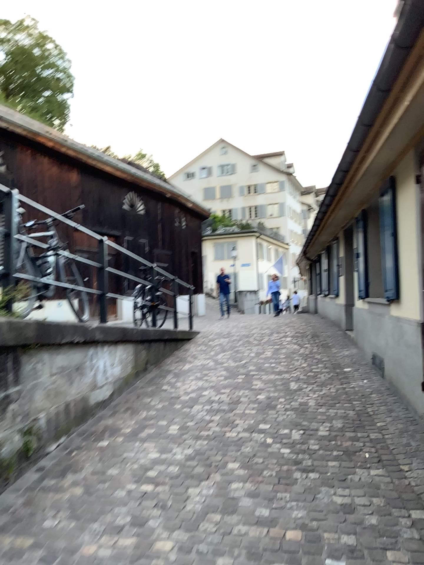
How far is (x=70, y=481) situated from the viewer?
3.13 metres

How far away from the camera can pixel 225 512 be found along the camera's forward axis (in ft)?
8.95

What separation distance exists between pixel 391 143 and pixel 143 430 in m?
3.25

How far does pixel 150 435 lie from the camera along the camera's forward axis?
3.97 metres

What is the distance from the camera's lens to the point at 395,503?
2.78 m

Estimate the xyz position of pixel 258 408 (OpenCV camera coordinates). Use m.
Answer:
(0.46, 1.29, 4.61)

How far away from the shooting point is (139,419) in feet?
14.4

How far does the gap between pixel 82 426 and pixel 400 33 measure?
3872mm

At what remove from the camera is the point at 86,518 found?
268 centimetres

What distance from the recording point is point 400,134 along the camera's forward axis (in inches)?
148

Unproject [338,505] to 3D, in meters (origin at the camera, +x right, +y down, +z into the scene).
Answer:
(0.74, 1.34, 2.76)

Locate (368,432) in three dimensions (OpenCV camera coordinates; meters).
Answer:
(1.30, 1.28, 3.86)

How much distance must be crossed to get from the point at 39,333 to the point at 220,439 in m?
1.66

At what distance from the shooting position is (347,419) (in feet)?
13.8

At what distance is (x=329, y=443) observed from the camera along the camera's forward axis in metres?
3.66

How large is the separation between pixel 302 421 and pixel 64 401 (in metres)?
2.08
